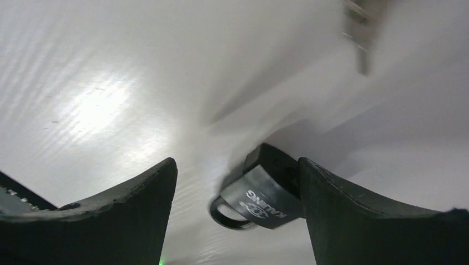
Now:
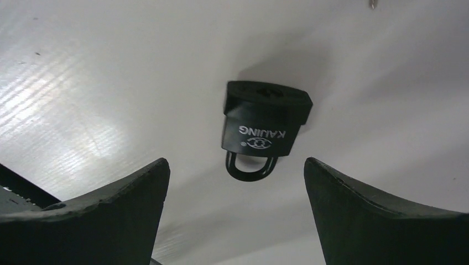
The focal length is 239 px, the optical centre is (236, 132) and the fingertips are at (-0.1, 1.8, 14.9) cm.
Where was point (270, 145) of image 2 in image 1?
[265, 217]
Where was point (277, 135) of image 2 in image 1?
[277, 214]
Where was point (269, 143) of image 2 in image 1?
[265, 215]
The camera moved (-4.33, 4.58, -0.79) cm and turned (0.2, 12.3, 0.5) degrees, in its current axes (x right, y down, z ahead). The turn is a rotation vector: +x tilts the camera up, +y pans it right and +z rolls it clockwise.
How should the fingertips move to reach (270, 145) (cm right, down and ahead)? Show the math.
In image 1: (265, 217)
Lens distortion: small
Without the rotation = (265, 217) rotated by (-0.2, -12.3, -0.5) degrees = (214, 218)
Shift in y = 218 - 145 = 73 px
Pixels from centre = 218 - 132 = 86 px
Depth = (focal length × move down - pixels from centre × move ahead) / shift = (239 × 4.58 - 86 × (-0.79)) / 73 = (1094.62 - (-67.94)) / 73 = 1162.56 / 73 = 15.9 cm
Right of the camera = (x - centre x) × depth / focal length = (270 - 236) × 15.9 / 239 = 2.3 cm
Down from the camera = (y - centre y) × depth / focal length = (145 - 132) × 15.9 / 239 = 0.9 cm
Offset = (right, down, depth) - fingertips = (2.3, 0.9, 15.9) - (-0.1, 1.8, 14.9) = (2.4, -0.9, 1.0) cm
Between the fingers? maybe
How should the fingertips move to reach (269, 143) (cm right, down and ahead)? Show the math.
In image 1: (265, 215)
Lens distortion: small
Without the rotation = (265, 215) rotated by (-0.2, -12.3, -0.5) degrees = (214, 216)
Shift in y = 216 - 143 = 73 px
Pixels from centre = 216 - 132 = 84 px
Depth = (focal length × move down - pixels from centre × move ahead) / shift = (239 × 4.58 - 84 × (-0.79)) / 73 = (1094.62 - (-66.36)) / 73 = 1160.98 / 73 = 15.9 cm
Right of the camera = (x - centre x) × depth / focal length = (269 - 236) × 15.9 / 239 = 2.2 cm
Down from the camera = (y - centre y) × depth / focal length = (143 - 132) × 15.9 / 239 = 0.7 cm
Offset = (right, down, depth) - fingertips = (2.2, 0.7, 15.9) - (-0.1, 1.8, 14.9) = (2.3, -1.1, 1.0) cm
Between the fingers? maybe
